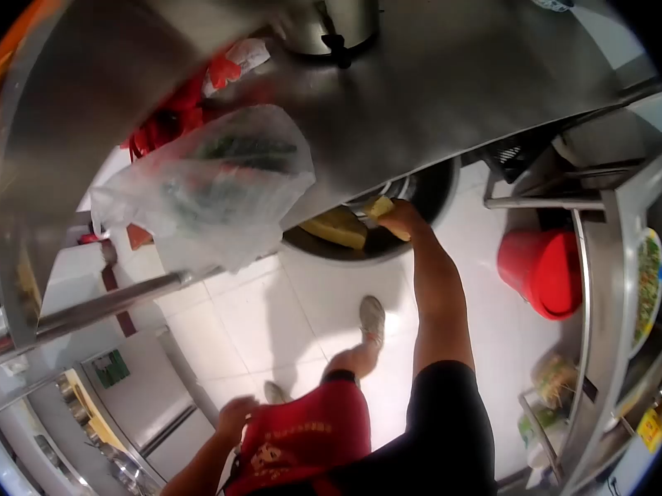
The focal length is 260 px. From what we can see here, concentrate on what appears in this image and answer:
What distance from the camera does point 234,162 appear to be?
33.7cm

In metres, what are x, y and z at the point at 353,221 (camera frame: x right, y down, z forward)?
(0.073, -0.086, 0.824)

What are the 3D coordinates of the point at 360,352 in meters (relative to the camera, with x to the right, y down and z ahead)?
(0.093, 0.314, 0.722)

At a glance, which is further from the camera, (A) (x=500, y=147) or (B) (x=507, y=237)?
(B) (x=507, y=237)

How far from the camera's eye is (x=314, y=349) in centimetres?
119.3

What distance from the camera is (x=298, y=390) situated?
48.31 inches

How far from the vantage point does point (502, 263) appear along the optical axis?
90.2 cm

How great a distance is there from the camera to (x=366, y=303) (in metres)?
1.07

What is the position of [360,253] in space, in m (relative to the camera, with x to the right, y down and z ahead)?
(0.092, 0.018, 0.802)

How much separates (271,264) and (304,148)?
826 millimetres

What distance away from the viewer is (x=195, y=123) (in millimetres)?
431

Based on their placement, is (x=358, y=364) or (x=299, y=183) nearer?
(x=299, y=183)

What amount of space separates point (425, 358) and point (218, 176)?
0.38 meters

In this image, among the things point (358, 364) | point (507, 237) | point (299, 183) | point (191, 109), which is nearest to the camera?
point (299, 183)

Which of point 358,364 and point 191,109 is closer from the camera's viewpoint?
point 191,109

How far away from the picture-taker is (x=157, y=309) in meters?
1.38

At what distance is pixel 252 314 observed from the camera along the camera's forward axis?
1.22 metres

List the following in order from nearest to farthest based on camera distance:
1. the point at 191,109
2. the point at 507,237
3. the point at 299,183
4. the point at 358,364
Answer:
the point at 299,183 < the point at 191,109 < the point at 358,364 < the point at 507,237

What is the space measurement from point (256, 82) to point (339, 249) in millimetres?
561

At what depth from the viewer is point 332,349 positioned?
1.18 meters

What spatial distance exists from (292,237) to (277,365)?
778mm

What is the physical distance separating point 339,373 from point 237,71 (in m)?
0.74

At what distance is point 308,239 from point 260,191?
20.34 inches
